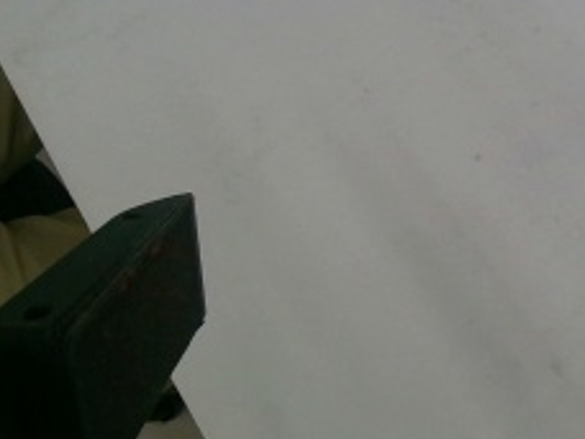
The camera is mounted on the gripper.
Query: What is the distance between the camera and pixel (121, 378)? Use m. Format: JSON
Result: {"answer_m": 0.076}
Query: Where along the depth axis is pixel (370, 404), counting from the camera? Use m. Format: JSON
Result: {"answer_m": 0.235}
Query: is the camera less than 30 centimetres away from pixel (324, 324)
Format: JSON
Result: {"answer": true}
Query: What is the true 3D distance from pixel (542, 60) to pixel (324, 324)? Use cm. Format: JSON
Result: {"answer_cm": 15.1}
